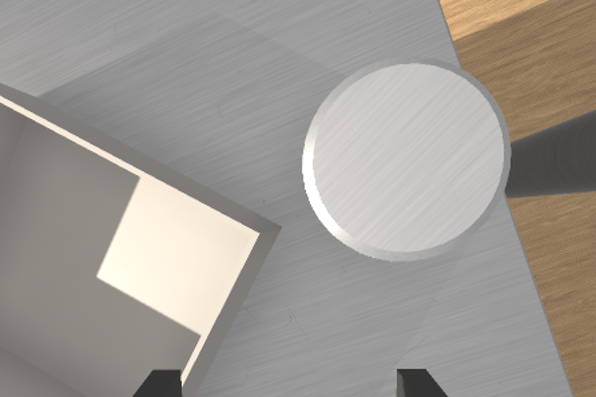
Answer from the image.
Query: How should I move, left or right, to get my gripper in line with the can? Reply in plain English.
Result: The answer is right.
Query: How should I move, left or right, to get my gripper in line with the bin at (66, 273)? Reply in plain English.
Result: The answer is left.
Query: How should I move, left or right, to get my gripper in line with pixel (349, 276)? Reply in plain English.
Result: The answer is right.
